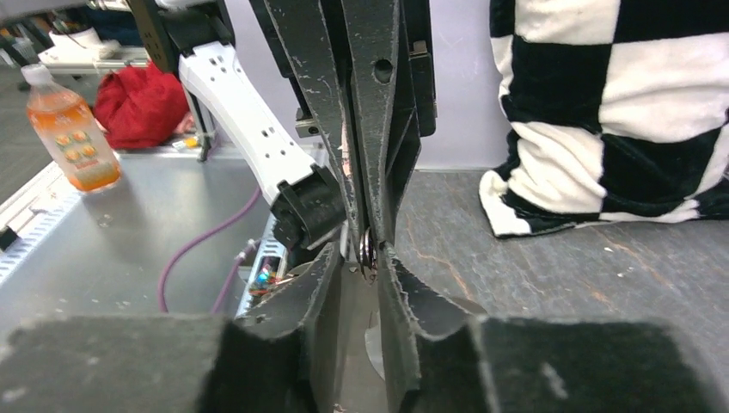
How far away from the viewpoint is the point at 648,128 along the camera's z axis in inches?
18.30

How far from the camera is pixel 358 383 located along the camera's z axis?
0.402m

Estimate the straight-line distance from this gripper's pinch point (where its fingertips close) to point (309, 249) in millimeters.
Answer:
292

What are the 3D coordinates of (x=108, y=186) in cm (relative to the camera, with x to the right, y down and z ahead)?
(-44.8, -3.8, 65.1)

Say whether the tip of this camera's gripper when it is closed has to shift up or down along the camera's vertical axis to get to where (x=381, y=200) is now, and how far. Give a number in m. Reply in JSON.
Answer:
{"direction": "up", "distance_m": 0.020}

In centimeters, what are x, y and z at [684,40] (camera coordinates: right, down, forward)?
(34.3, -17.8, 39.3)

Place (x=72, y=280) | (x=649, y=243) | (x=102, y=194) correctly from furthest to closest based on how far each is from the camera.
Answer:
1. (x=102, y=194)
2. (x=649, y=243)
3. (x=72, y=280)

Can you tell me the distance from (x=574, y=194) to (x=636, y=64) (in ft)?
0.605

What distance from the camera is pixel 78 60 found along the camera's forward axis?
1.019 m

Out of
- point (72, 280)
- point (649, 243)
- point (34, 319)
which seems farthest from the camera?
point (649, 243)

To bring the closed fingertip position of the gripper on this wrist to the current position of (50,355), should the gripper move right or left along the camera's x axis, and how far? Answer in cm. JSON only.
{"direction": "left", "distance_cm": 2.5}

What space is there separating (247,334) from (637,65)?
20.97 inches

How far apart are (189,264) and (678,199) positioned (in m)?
0.713

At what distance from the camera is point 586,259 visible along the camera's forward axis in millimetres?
528

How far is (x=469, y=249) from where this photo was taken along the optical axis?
0.543 metres

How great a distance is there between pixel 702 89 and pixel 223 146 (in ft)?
2.428

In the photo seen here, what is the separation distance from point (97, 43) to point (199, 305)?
997 millimetres

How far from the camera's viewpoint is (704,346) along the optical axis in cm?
43.0

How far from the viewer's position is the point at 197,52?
0.419 metres

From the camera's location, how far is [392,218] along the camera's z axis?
6.59 inches

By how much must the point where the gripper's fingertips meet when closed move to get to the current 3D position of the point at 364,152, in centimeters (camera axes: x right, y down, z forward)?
(0.3, -3.9, 0.1)

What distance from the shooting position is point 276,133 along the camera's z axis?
433 mm

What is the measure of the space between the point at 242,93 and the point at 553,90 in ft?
1.309

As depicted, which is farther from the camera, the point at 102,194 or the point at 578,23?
the point at 102,194

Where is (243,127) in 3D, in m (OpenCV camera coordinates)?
(-0.134, -0.090, 0.418)

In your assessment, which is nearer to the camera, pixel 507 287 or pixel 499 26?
pixel 507 287

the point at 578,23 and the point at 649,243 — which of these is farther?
the point at 649,243
